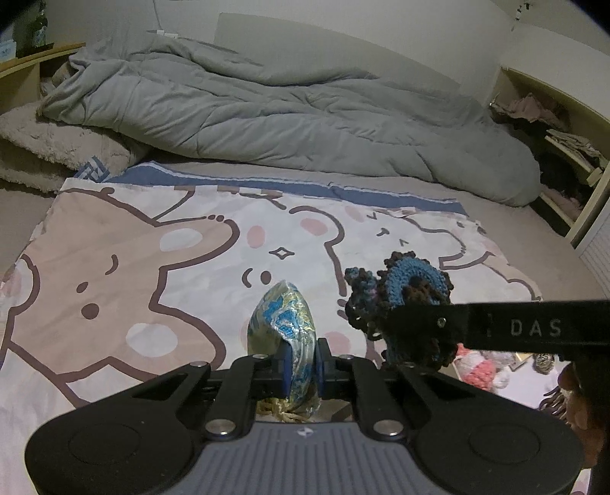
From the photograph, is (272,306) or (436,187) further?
(436,187)

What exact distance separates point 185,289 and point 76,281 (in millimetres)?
166

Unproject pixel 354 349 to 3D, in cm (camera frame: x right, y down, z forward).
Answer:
(6.1, 8.6, 33.5)

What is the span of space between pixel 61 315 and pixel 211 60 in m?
0.822

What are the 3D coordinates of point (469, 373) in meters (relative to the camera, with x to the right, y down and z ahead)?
(0.200, 0.115, 0.290)

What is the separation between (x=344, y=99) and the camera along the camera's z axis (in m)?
0.817

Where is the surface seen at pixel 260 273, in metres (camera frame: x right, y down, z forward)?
(-0.060, -0.007, 0.386)

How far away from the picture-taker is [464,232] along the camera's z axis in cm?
60.7

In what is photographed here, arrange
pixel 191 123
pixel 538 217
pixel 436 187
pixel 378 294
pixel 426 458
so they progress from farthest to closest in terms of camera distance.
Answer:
pixel 538 217 > pixel 436 187 > pixel 191 123 > pixel 378 294 > pixel 426 458

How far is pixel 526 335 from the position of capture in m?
0.078

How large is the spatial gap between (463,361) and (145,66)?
945mm

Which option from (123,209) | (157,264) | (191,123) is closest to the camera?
(157,264)

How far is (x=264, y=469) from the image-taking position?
1.87 inches

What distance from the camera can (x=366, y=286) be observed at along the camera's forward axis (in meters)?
0.183

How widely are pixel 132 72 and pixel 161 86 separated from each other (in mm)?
88

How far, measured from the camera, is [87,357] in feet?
0.779

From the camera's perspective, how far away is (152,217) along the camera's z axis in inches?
16.34

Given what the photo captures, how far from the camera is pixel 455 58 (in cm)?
94.0

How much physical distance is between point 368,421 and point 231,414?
3.4 cm

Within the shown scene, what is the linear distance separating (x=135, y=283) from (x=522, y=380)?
1.943ft

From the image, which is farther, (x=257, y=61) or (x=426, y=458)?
(x=257, y=61)

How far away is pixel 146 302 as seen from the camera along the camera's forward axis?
31.4cm

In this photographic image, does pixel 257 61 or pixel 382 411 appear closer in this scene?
pixel 382 411
